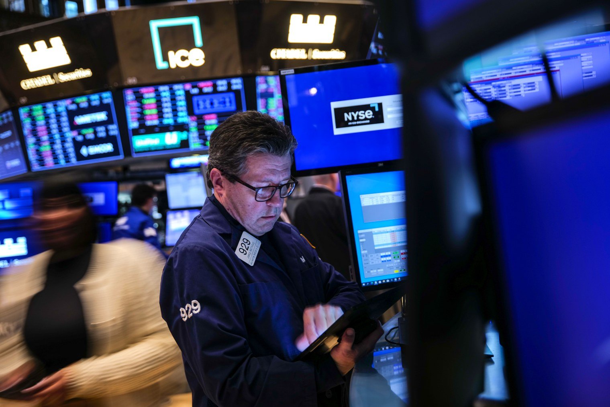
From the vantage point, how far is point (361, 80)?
82.4 inches

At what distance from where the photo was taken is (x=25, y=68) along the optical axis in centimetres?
428

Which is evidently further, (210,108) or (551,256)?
(210,108)

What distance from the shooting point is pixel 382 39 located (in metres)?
0.49

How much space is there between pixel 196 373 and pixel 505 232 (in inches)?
41.3

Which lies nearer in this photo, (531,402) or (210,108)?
(531,402)

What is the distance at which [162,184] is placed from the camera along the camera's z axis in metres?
7.09

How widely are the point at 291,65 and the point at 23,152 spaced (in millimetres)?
2652

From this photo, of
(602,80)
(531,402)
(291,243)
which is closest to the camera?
(602,80)

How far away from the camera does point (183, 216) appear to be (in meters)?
5.69

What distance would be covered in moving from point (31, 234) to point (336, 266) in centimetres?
179

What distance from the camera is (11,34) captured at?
4129 mm

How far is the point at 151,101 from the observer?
4211 mm

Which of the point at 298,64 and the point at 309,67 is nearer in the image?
the point at 309,67

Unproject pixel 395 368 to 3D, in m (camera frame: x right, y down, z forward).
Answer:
(0.29, 0.53, 1.57)

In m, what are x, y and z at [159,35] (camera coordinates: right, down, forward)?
(-1.20, -1.39, 4.04)

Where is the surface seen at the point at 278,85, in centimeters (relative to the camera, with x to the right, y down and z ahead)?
(-23, -102, 424)

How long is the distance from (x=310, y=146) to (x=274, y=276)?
0.79 meters

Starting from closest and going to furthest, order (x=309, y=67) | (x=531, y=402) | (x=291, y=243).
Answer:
(x=531, y=402), (x=291, y=243), (x=309, y=67)

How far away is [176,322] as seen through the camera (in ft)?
4.16

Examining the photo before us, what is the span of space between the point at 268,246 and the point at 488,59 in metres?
1.18

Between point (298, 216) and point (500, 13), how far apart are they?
9.49 feet

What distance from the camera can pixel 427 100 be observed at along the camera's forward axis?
1.37 feet
